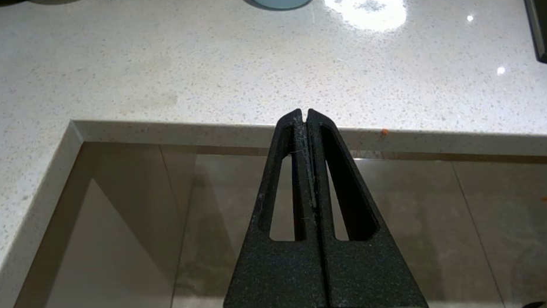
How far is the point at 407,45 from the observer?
0.522 m

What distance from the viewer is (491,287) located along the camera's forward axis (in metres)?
1.220

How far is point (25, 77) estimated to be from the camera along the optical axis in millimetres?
447

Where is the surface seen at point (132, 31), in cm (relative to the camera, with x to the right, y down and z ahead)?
(-19.2, -16.6, 51.5)

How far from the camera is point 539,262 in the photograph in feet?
4.199

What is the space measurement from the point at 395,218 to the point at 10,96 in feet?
3.985

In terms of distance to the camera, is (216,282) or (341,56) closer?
(341,56)

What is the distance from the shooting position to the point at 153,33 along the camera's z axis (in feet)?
1.682

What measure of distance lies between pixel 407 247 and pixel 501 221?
0.380m

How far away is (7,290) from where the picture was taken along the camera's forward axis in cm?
31.4

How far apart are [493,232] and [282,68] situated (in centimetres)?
120.6

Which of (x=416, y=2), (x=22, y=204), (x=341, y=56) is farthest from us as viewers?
(x=416, y=2)

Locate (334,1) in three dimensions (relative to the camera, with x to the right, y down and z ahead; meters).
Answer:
(0.094, -0.236, 0.589)

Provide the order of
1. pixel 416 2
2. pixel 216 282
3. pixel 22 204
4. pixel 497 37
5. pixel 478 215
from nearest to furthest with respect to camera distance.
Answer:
pixel 22 204
pixel 497 37
pixel 416 2
pixel 216 282
pixel 478 215

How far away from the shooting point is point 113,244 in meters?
0.597

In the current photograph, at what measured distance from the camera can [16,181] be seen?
0.358 metres

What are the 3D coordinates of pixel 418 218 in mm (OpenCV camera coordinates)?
(510, 226, 1366)

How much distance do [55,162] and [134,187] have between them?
1.016ft

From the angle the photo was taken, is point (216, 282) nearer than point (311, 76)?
No

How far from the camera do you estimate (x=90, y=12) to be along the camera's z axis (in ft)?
1.772

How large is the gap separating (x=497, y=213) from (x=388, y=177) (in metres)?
0.398

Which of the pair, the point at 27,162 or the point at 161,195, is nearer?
the point at 27,162

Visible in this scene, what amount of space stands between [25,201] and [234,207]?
1.018 metres
